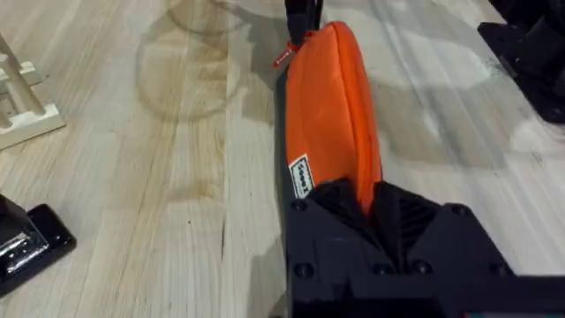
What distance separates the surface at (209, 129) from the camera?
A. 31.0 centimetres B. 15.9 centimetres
A. 31.0 centimetres
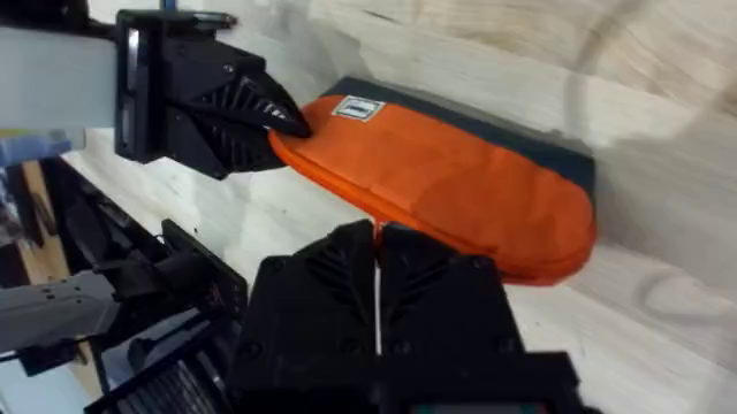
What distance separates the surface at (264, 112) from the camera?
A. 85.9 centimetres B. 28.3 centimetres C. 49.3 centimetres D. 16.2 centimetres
B. 28.3 centimetres
